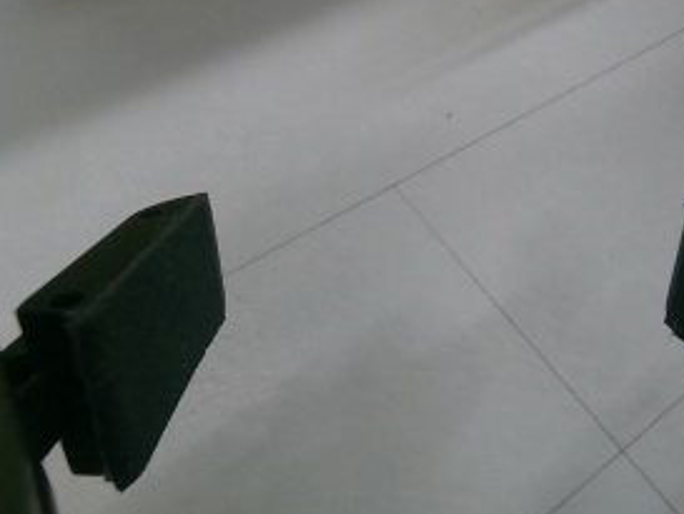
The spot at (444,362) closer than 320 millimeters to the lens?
Yep.

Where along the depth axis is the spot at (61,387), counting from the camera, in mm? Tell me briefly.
Relative to the camera, the spot at (61,387) sits at a depth of 70 millimeters.

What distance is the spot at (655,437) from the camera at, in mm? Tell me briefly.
The spot at (655,437) is at a depth of 117 millimeters.

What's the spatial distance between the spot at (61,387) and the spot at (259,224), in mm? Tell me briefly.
Measured in 3D, the distance from the spot at (61,387) to the spot at (259,224) is 89 millimeters.

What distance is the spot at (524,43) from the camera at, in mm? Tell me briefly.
The range from the camera to the spot at (524,43) is 190 millimeters.

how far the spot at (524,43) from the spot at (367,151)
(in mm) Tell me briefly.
The distance separating the spot at (524,43) and the spot at (367,151) is roughly 77 millimeters.

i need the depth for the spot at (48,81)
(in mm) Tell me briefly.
Measured from the camera, the spot at (48,81) is 189 millimeters away.

